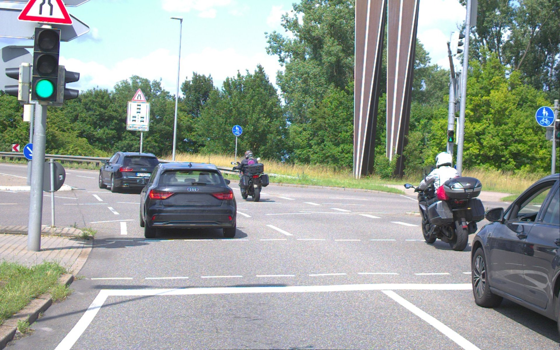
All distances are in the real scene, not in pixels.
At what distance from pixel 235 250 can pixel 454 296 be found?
593 cm

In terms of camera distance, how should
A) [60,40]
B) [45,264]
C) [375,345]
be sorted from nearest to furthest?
[375,345] < [45,264] < [60,40]

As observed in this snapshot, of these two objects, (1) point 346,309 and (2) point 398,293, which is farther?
(2) point 398,293

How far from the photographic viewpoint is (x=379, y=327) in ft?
30.0

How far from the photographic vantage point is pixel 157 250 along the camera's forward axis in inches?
652

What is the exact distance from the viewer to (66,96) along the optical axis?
15.3 metres

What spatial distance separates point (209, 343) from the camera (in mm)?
8540

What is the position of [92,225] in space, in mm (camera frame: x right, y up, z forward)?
(-3994, -1148, 21510)

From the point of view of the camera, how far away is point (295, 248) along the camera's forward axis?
16990 mm

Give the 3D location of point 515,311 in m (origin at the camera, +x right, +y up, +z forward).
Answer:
(2.33, -1.36, 9.80)

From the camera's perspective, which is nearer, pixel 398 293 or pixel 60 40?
pixel 398 293

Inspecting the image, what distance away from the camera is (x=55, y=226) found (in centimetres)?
2063

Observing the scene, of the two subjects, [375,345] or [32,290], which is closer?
[375,345]

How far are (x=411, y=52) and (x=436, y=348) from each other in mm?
49567

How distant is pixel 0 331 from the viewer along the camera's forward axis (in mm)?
8383

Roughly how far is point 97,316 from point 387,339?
301cm

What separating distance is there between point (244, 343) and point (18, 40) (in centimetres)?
865

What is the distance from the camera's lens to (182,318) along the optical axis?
9737mm

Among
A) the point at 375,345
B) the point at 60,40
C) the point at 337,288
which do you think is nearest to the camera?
the point at 375,345

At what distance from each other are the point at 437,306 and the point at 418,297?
74 cm

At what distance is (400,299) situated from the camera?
431 inches

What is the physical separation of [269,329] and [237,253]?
7133 millimetres

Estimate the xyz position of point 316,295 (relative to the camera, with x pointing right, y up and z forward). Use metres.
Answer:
(0.43, -1.41, 11.46)
